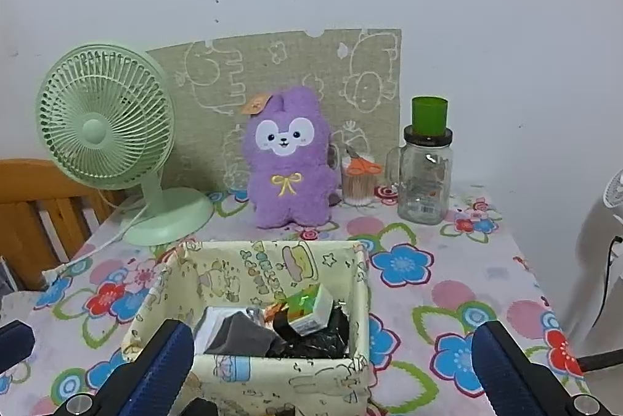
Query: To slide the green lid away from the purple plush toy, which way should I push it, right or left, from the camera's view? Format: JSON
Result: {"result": "right"}
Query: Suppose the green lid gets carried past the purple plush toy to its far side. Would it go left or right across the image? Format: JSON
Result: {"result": "left"}
